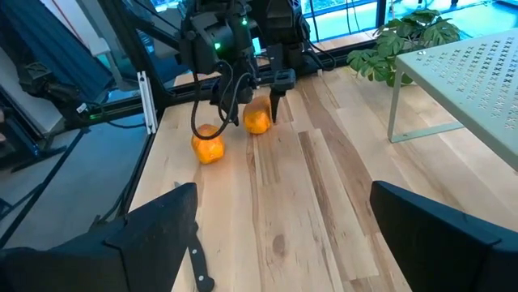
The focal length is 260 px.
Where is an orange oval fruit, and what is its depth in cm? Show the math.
Position in the image: (257, 109)
Edge pixels: (243, 115), (270, 114)
Apparent size = sqrt((270 - 243)^2 + (115 - 114)^2) = 27 px
Physical size ≈ 5.5 cm
Depth = focal length * physical size / apparent size = 260 * 5.5 / 27 = 53.0 cm
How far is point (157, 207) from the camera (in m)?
0.079
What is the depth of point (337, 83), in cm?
61.4
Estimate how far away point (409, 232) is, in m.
0.084
